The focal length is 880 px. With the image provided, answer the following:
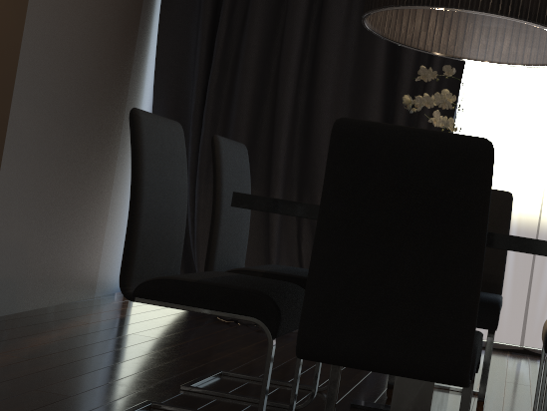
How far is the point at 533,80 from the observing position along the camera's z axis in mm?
5569

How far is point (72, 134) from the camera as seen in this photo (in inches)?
194

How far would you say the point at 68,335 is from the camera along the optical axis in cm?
422

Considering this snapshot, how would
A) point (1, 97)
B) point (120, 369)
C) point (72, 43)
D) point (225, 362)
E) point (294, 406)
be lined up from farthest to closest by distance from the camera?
point (72, 43)
point (1, 97)
point (225, 362)
point (120, 369)
point (294, 406)

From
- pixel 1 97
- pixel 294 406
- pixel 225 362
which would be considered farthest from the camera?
pixel 1 97

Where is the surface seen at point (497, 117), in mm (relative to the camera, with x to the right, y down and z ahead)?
(1463, -583, 5623)

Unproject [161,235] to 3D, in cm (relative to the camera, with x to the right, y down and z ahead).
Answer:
(-34, 10, 288)

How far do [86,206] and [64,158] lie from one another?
1.48 feet

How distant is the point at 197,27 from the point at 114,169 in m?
1.08

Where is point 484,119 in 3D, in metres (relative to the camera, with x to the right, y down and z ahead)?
(1.36, -0.56, 5.57)

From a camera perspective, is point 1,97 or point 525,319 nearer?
point 1,97

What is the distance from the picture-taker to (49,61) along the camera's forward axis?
4.56m

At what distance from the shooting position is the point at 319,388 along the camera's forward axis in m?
3.64

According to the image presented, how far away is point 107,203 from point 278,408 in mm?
2597

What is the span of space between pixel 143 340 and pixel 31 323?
53cm

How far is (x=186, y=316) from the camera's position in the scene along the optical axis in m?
5.29

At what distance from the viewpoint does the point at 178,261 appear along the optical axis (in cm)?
305

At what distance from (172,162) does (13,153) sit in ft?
5.50

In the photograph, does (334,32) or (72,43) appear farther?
(334,32)

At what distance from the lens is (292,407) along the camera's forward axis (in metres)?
2.95

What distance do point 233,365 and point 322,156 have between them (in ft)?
6.39

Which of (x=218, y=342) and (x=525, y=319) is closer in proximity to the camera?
(x=218, y=342)

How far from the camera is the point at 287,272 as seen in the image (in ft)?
11.0
